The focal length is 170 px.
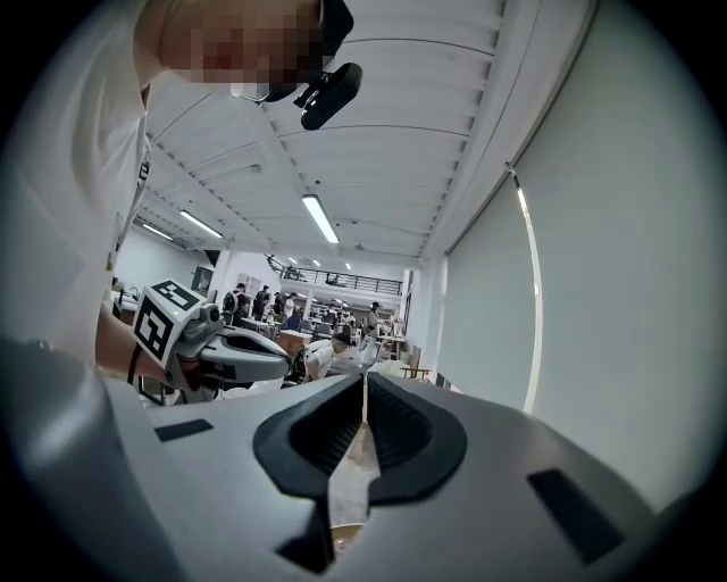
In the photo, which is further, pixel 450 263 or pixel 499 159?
pixel 450 263

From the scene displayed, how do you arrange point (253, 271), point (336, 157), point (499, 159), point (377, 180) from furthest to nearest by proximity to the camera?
point (253, 271), point (377, 180), point (336, 157), point (499, 159)

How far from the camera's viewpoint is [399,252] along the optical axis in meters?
3.954

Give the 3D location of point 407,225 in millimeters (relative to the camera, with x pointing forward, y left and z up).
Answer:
(2797, -726, 1076)

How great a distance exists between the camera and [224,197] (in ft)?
8.195

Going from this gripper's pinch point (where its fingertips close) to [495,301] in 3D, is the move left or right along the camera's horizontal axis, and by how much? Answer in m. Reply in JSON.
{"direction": "right", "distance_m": 1.086}

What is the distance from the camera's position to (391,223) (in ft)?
9.256

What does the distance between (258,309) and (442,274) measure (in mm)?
4574

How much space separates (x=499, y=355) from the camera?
1.037 meters

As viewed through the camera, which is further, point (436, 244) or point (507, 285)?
point (436, 244)

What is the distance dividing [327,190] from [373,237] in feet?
4.631

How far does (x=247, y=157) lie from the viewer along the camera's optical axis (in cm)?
163.8

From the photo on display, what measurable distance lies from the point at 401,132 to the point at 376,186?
0.832 m

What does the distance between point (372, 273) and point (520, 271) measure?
14.552 ft

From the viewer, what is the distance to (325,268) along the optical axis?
522.3 centimetres

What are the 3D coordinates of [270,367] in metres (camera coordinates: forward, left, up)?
(0.160, 0.100, -0.084)

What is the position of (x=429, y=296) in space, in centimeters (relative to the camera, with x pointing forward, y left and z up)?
(275.3, -108.4, -12.6)

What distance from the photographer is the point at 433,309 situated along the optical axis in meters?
2.581

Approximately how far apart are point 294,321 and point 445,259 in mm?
4105

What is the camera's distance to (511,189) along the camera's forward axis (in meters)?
1.014

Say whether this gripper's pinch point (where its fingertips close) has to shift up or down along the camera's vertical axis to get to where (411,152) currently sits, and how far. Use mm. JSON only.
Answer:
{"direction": "up", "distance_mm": 1431}

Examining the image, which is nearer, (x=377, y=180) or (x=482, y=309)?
(x=482, y=309)

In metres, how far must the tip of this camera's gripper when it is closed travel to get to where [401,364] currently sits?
3.410

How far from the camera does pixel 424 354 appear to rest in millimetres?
2550

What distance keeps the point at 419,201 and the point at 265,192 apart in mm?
2427

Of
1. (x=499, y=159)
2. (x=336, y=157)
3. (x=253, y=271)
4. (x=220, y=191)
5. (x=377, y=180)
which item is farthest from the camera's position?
(x=253, y=271)

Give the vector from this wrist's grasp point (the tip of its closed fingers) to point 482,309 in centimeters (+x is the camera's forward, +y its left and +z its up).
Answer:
(131.1, -110.2, -14.5)
